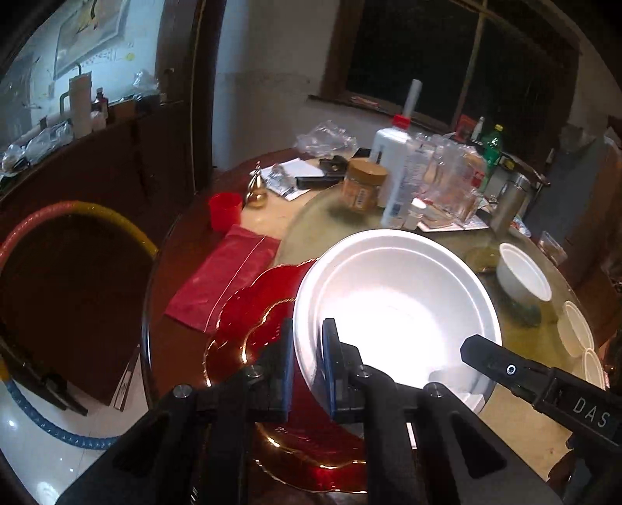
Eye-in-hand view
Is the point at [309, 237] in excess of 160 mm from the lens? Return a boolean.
True
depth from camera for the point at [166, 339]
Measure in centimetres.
About 21.7 cm.
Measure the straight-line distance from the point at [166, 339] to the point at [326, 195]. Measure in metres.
About 0.398 m.
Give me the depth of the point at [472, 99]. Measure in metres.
About 1.057 m.
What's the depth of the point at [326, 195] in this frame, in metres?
About 0.485 m.
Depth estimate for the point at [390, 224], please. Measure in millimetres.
About 393 mm.
